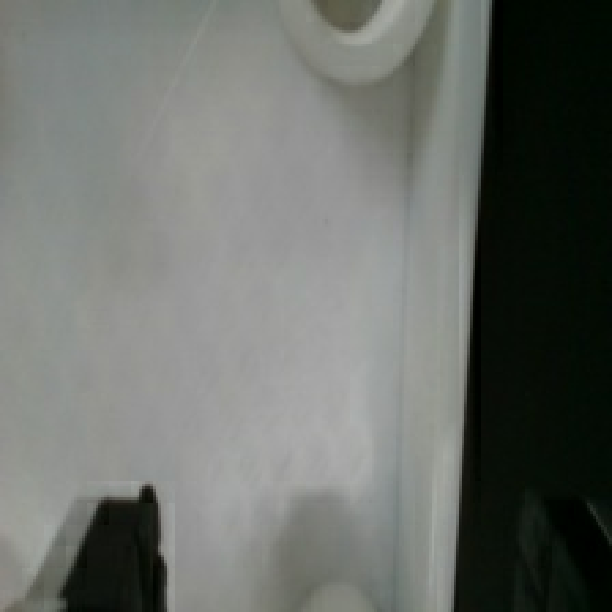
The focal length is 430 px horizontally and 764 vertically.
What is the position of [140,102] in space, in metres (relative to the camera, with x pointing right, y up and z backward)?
(-0.043, 0.029, -0.111)

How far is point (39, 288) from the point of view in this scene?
4.55 inches

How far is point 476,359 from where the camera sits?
134mm

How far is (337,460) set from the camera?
0.435ft

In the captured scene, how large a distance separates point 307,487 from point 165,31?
8.3cm

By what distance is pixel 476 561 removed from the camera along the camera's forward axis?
146mm

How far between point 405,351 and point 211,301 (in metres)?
0.06

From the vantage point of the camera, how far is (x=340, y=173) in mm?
118

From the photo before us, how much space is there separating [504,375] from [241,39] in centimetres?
9.7

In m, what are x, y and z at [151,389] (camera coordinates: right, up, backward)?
(-0.045, -0.014, -0.123)

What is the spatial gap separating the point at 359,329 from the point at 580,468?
3.25 inches

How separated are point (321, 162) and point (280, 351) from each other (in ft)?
0.11

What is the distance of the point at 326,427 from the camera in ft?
0.43

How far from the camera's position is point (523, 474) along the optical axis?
142 mm

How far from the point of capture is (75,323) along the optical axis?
0.387ft

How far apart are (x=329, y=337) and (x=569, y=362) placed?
0.254 feet

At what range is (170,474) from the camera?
5.03 inches

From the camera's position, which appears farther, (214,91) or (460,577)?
(460,577)

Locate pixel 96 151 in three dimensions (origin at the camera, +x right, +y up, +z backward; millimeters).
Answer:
(-55, 22, -112)

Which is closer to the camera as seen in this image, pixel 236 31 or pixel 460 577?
pixel 236 31
